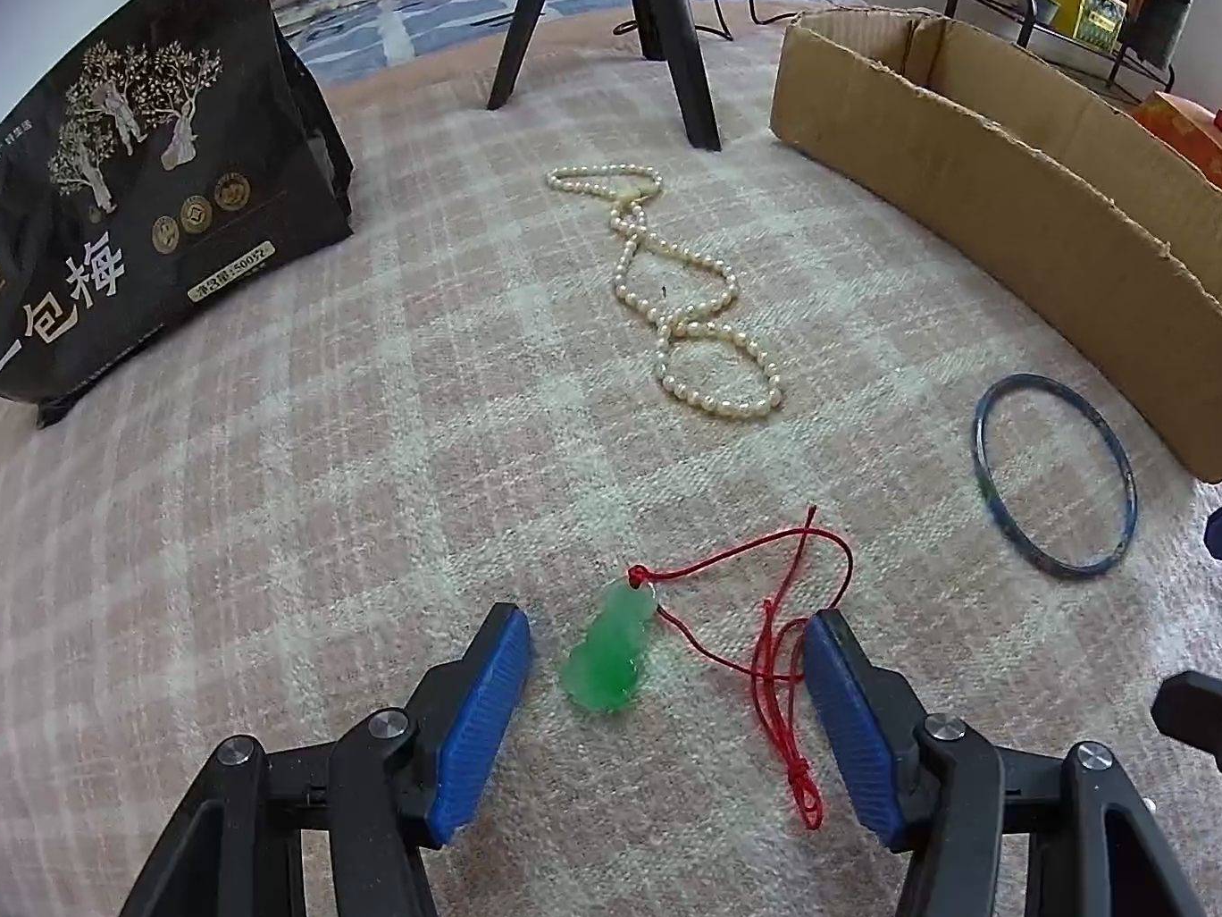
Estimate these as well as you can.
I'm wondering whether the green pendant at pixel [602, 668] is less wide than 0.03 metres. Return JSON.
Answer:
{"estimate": true}
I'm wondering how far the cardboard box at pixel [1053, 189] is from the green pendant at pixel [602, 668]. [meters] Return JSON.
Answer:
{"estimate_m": 0.194}
